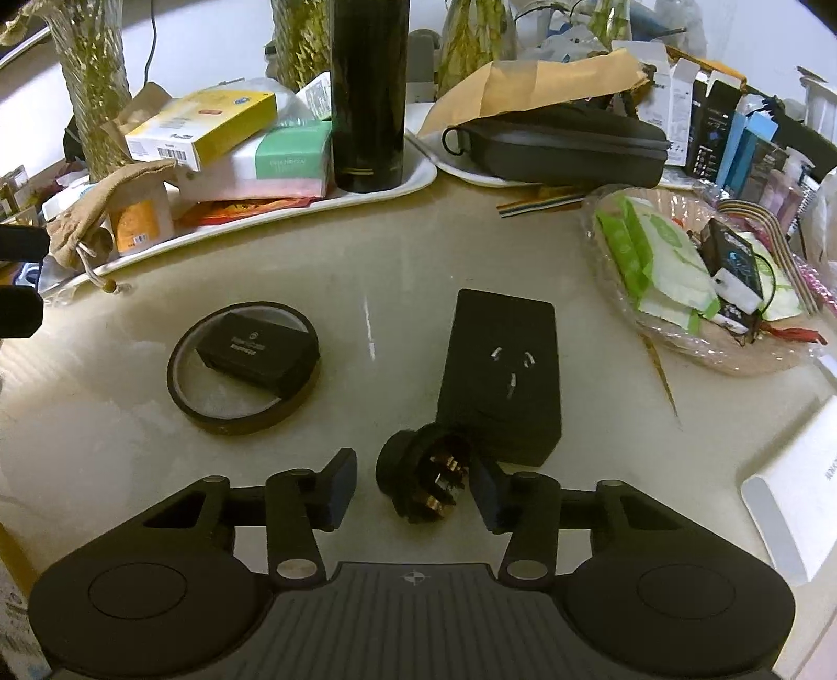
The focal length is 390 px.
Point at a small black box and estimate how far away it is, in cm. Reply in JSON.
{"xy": [501, 383], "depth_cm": 16.5}
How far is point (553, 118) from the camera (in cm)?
27.5
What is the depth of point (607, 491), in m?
0.082
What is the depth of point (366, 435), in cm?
18.2
